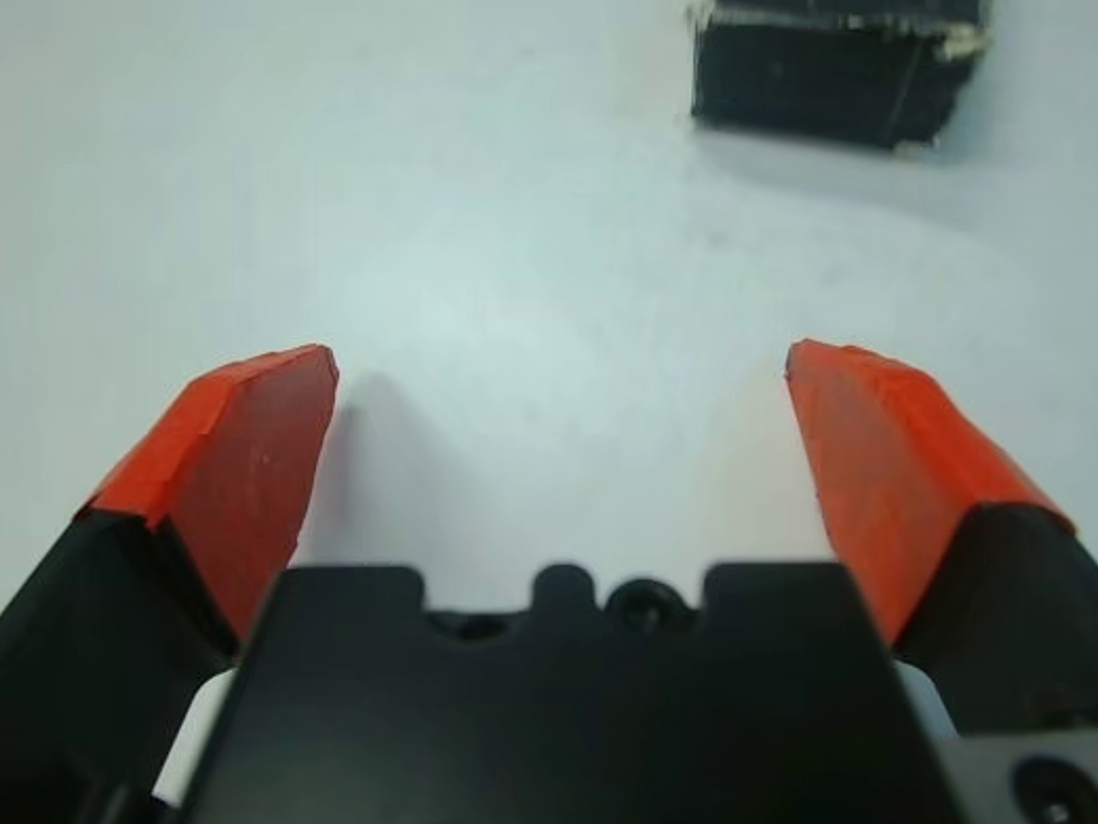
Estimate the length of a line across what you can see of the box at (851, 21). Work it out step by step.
Physical size ≈ 6.2 cm
Endpoints: (694, 21), (987, 21)
Size in the image = 987 - 694 = 293 px
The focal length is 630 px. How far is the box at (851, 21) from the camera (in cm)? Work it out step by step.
Distance = focal length × physical size / size in the image = 630 × 6.2 / 293 = 13.3 cm
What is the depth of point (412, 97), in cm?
18.6
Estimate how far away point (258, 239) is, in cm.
16.9
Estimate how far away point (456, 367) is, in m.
0.149
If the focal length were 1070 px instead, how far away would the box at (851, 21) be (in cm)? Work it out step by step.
Distance = focal length × physical size / size in the image = 1070 × 6.2 / 293 = 22.6 cm
